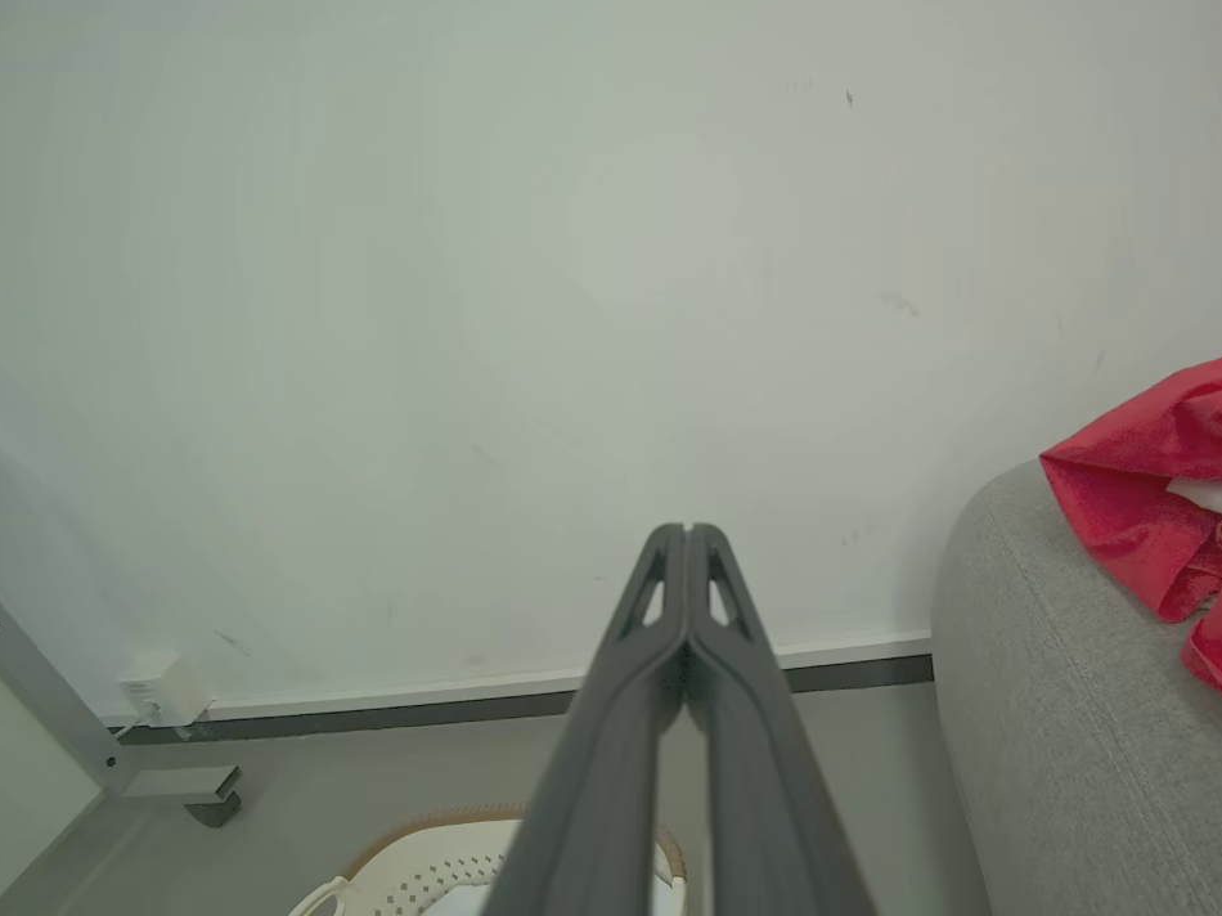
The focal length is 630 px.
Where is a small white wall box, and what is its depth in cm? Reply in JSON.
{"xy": [161, 682], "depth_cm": 83.6}
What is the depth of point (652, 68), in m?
0.471
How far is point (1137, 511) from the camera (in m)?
0.308
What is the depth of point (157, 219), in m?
0.575
